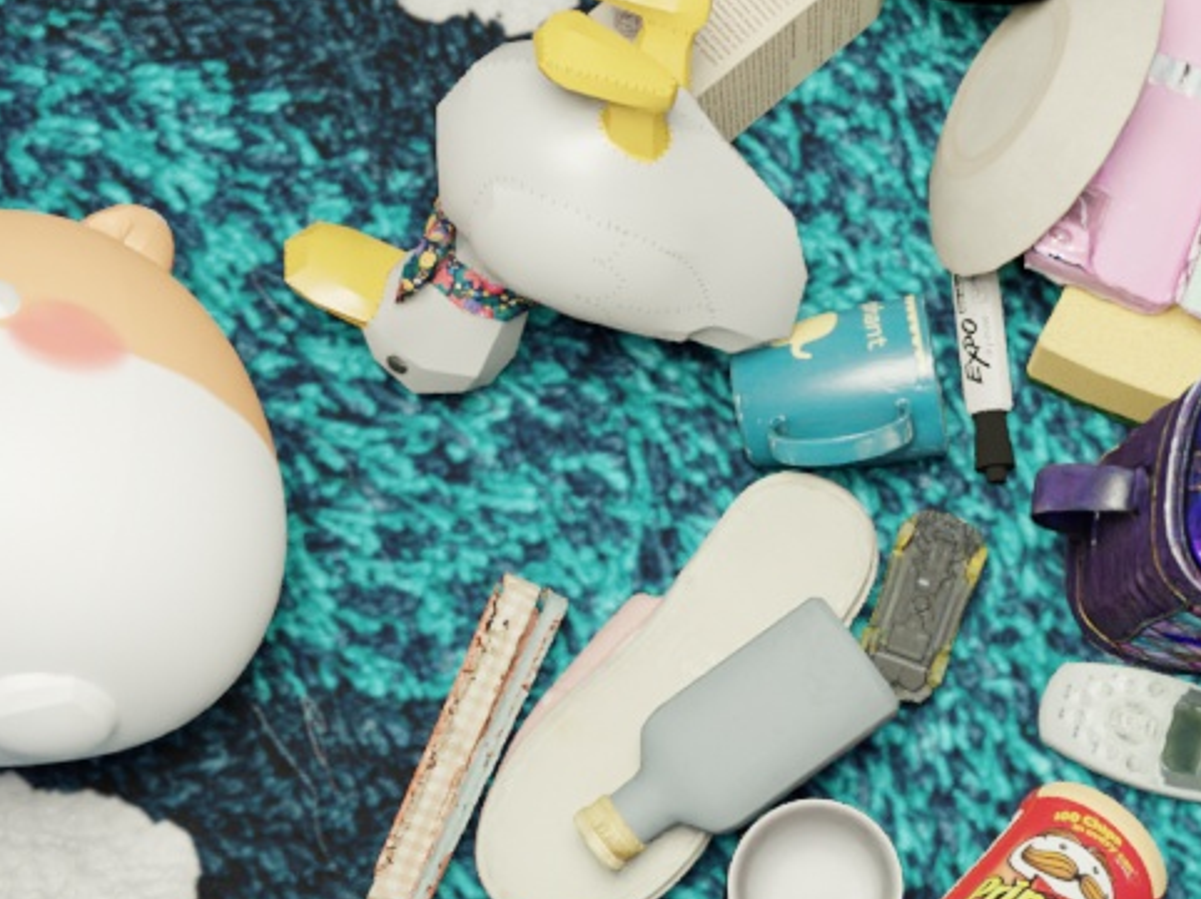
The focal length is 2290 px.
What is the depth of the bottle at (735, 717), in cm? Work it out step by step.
Opposite edges: (587, 847), (861, 647)
Physical span across the view ≈ 16.5 cm
Apparent span = √((861 - 587)² + (847 - 647)²) = 339 px
Depth = focal length · physical span / apparent span = 2290 · 16.5 / 339 = 111.5 cm
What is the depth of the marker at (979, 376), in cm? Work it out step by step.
Opposite edges: (975, 274), (995, 482)
Physical span across the view ≈ 11.1 cm
Apparent span = √((995 - 975)² + (482 - 274)²) = 209 px
Depth = focal length · physical span / apparent span = 2290 · 11.1 / 209 = 121.6 cm
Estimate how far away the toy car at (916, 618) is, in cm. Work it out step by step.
Opposite edges: (963, 519), (897, 698)
Physical span across the view ≈ 9.9 cm
Apparent span = √((963 - 897)² + (698 - 519)²) = 191 px
Depth = focal length · physical span / apparent span = 2290 · 9.9 / 191 = 118.7 cm
